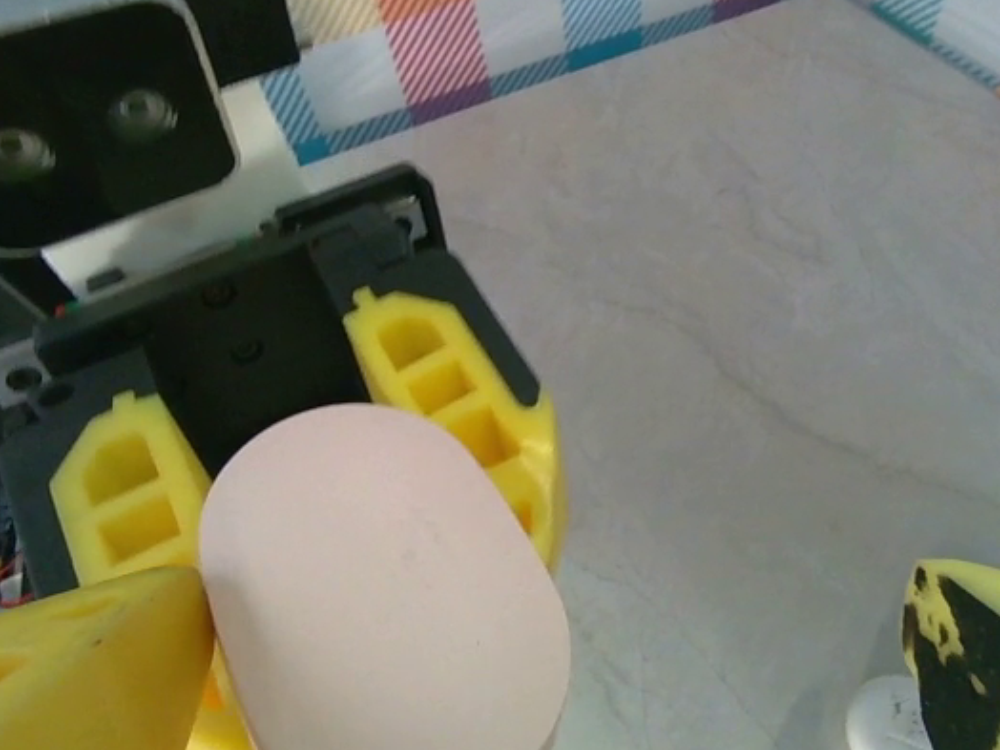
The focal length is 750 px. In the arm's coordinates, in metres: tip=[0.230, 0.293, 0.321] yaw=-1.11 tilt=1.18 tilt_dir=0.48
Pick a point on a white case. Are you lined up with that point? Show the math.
White case: at (882, 729)
Going straight down, the gripper lands at: (557, 608)
Error right in the picture ≈ 0.125 m
Error up in the picture ≈ 0.046 m, after correcting for the viewing angle (in raw pixels, the point is below the landing spot)
Picture right, in the arm's axes = (cos(yaw), sin(yaw)) = (cos(-1.11), sin(-1.11)) = (0.445, -0.896)
Picture up, in the arm's axes = (-sin(yaw), cos(yaw)) = (0.896, 0.445)
Move = error right × picture right + error up × picture up = 0.125 × (0.445, -0.896) + 0.046 × (0.896, 0.445) = (0.097, -0.092) m
New position = tip + move = (0.230, 0.293) + (0.097, -0.092) = (0.327, 0.201) m
Distance to move = √(0.097² + (-0.092)²) = 0.134 m
Lined up (within 0.02 m)? 0.134 ≥ 0.02, so no
